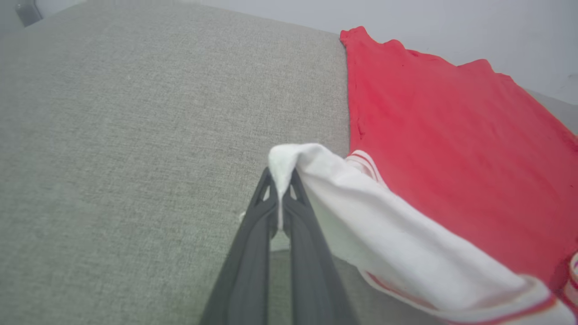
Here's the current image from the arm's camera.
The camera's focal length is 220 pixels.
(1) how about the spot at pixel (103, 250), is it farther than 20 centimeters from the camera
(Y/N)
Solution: N.
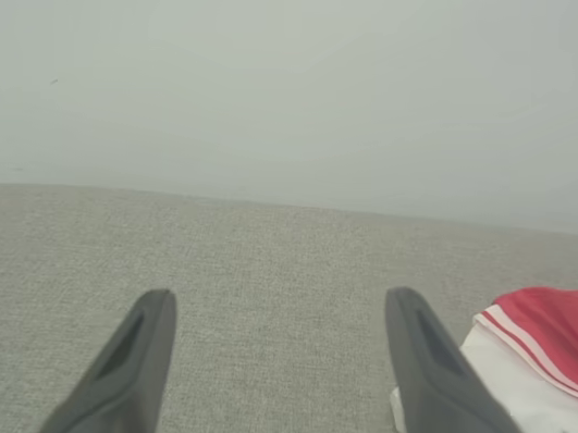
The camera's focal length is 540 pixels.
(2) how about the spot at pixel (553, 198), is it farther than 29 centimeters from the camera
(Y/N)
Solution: Y.
